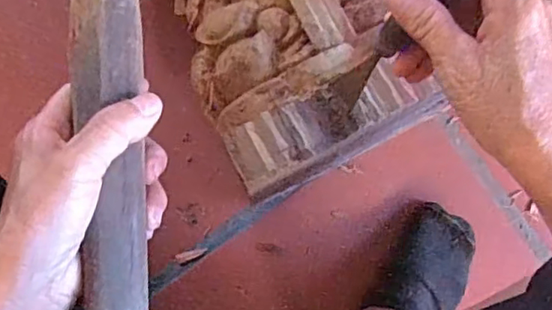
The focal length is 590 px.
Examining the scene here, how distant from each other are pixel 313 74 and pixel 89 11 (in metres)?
0.157

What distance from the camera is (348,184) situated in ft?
2.042

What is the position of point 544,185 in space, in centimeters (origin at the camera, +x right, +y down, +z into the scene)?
(13.5, 1.6, 28.7)

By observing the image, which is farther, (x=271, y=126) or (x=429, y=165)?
(x=429, y=165)

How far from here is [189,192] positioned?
61.9 centimetres

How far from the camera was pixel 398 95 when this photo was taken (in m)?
0.413

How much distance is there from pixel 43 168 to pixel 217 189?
32.6 centimetres

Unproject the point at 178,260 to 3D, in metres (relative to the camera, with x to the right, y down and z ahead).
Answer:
(-0.100, 0.110, 0.602)

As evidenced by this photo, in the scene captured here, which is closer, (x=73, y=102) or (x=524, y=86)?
(x=524, y=86)

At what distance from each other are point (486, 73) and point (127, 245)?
20.6cm

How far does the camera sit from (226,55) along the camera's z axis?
0.449m

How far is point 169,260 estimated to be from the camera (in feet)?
1.970

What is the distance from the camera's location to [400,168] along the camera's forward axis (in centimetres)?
65.4

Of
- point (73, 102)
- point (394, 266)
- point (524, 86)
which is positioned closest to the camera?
point (524, 86)

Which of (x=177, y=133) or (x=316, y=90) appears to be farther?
(x=177, y=133)

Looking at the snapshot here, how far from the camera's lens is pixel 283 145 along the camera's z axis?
0.405m

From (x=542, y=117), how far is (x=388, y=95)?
143 mm

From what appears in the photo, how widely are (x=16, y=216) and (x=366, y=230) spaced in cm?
38.9

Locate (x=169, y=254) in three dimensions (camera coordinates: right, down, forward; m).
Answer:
(-0.108, 0.104, 0.602)

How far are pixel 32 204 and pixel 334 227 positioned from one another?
0.375m

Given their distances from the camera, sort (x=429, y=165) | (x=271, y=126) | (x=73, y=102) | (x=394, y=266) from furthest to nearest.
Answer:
(x=429, y=165) → (x=394, y=266) → (x=271, y=126) → (x=73, y=102)

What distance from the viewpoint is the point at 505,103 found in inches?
11.26

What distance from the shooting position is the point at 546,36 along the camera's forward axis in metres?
0.288
